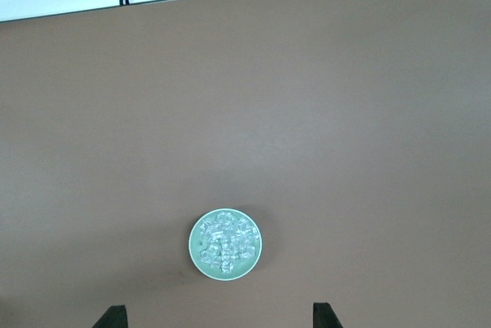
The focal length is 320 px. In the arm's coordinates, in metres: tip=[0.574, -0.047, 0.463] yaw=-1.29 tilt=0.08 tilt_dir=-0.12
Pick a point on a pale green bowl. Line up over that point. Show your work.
Pale green bowl: pixel (245, 266)
Where the gripper would land: (227, 216)
Gap right in the image: about 0.033 m
Gap up in the image: about -0.094 m
Image right, in the arm's axes = (cos(yaw), sin(yaw)) = (cos(-1.29), sin(-1.29)) = (0.277, -0.961)
Image up, in the arm's axes = (-sin(yaw), cos(yaw)) = (0.961, 0.277)
Move = gap right * image right + gap up * image up = 0.033 * (0.277, -0.961) + (-0.094) * (0.961, 0.277) = (-0.081, -0.058) m
Target = tip + move = (0.574, -0.047) + (-0.081, -0.058) = (0.493, -0.105) m
Distance to move = sqrt((-0.081)^2 + (-0.058)^2) = 0.100 m
Lined up before the move (within 0.02 m)? 0.100 >= 0.02, so no
